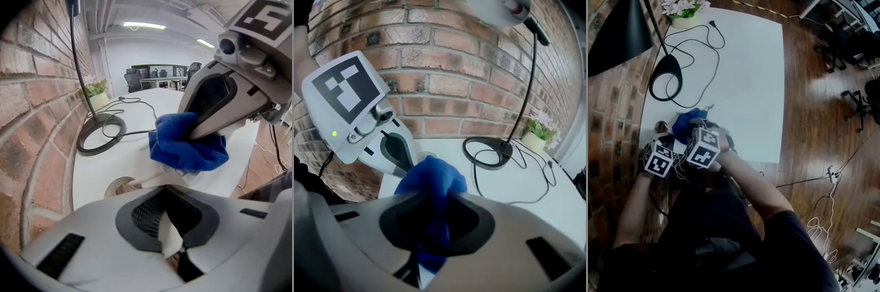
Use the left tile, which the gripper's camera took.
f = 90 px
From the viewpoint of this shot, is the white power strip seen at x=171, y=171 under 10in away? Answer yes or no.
Yes

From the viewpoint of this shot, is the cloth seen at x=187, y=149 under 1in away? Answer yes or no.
No

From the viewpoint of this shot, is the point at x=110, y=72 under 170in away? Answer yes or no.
Yes

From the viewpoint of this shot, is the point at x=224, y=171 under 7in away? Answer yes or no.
Yes

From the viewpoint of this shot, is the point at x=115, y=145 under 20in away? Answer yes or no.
Yes

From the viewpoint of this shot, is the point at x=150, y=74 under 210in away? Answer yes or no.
Yes

